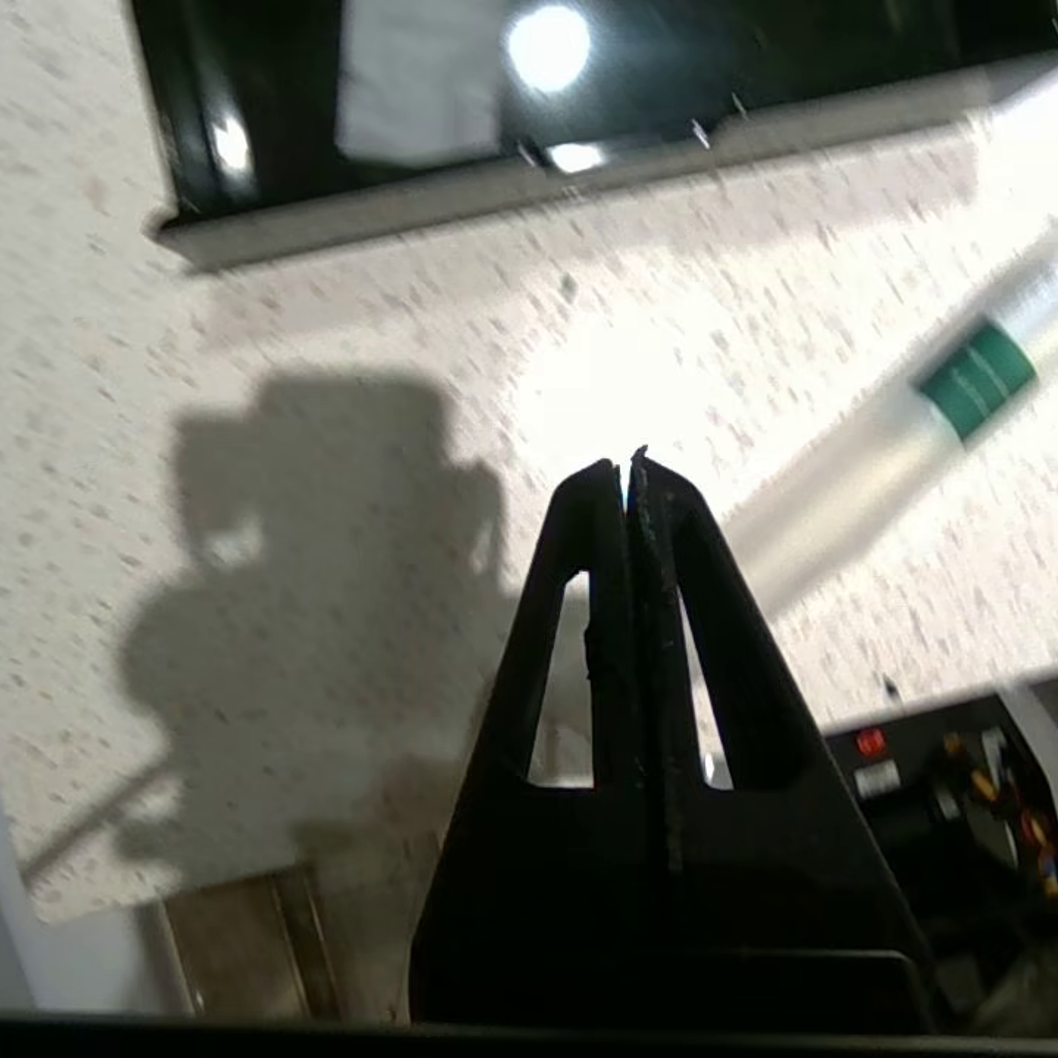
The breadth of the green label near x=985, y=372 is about 1 inch.
